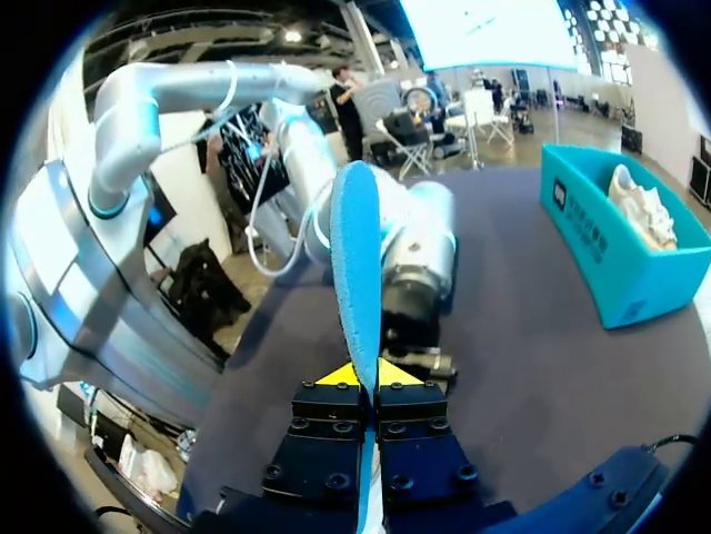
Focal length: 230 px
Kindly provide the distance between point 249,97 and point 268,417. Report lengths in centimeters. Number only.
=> 57.8
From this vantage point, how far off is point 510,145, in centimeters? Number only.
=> 278.4
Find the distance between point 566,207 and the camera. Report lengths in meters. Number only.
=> 0.308
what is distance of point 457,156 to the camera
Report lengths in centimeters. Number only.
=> 288.8
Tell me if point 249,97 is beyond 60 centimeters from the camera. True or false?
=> False.
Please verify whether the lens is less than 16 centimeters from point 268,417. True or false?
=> False.
